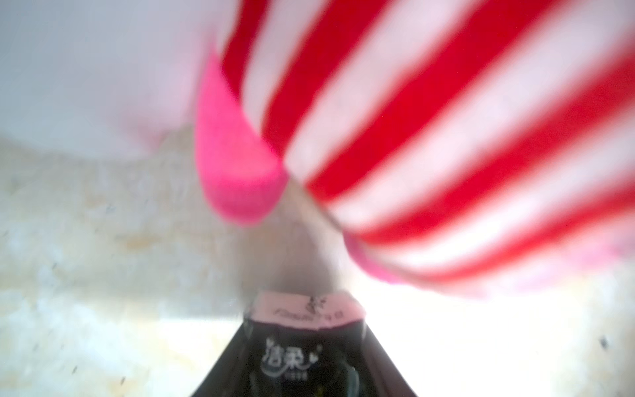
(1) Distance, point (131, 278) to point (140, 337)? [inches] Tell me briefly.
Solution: Straight line: 1.1 in.
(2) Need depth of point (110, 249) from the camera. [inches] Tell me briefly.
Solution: 4.0 in.
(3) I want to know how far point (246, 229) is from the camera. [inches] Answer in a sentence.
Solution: It's about 4.0 in away.
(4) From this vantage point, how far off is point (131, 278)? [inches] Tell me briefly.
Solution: 4.1 in from the camera.
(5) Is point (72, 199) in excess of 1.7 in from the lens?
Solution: Yes
